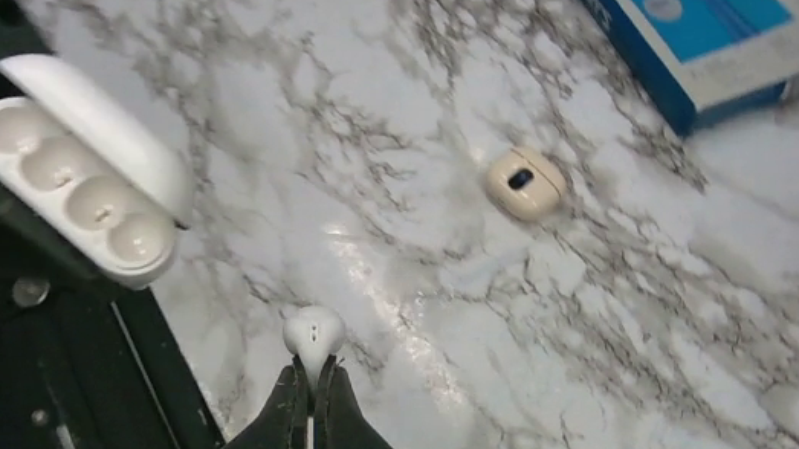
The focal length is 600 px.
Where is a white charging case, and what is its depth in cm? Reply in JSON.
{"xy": [61, 145], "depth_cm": 16.8}
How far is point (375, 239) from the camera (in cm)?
44.4
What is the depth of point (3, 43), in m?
0.175
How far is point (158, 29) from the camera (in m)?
0.549
